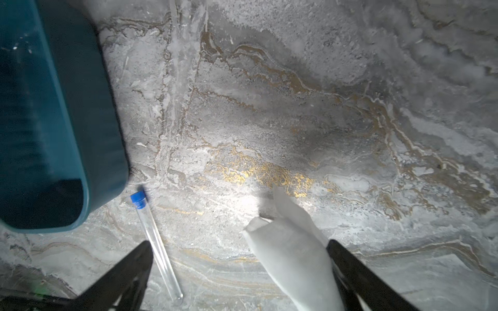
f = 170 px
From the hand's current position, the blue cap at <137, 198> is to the left.
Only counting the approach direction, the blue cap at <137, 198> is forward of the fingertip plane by 0.11 m.
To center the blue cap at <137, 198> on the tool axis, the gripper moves 0.14 m left and 0.06 m down.
